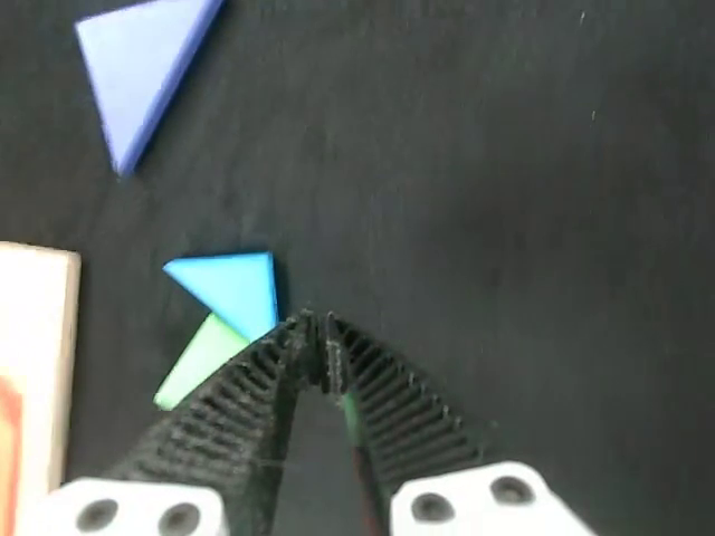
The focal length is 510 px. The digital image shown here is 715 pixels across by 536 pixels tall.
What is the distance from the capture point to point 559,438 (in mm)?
188

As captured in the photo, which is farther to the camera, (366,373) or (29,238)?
(29,238)

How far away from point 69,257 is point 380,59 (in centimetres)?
12.5

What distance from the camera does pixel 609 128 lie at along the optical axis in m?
0.173

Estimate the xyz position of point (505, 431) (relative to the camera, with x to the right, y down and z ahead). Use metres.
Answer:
(0.057, 0.063, 0.188)

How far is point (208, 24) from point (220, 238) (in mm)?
69

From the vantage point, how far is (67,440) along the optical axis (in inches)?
7.30

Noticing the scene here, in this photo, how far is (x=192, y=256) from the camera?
178 millimetres

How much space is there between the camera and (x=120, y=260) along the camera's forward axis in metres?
0.179

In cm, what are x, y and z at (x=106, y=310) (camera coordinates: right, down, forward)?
(-8.7, 1.8, 18.1)

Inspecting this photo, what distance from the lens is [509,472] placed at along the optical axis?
3.12 inches

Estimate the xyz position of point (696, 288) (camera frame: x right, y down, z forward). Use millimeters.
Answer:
(122, 10, 180)

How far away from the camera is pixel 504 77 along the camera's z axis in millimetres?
170

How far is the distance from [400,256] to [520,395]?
0.068m

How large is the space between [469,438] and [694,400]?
0.144 m

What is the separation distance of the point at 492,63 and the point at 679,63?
0.208ft

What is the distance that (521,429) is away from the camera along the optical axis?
0.616 feet

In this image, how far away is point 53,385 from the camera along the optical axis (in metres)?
0.180

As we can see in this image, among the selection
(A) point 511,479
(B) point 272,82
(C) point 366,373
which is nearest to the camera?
(A) point 511,479

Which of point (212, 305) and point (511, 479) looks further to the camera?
point (212, 305)

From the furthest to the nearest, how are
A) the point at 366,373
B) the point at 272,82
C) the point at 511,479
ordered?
the point at 272,82 > the point at 366,373 > the point at 511,479

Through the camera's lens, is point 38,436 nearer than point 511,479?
No

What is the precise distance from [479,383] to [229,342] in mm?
91
